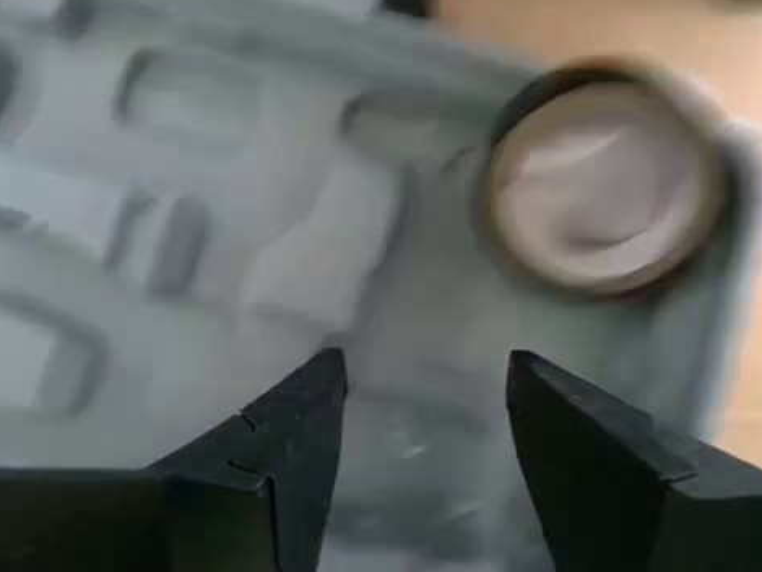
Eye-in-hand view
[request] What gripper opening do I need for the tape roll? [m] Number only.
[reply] 0.042
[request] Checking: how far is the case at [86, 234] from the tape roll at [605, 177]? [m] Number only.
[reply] 0.116
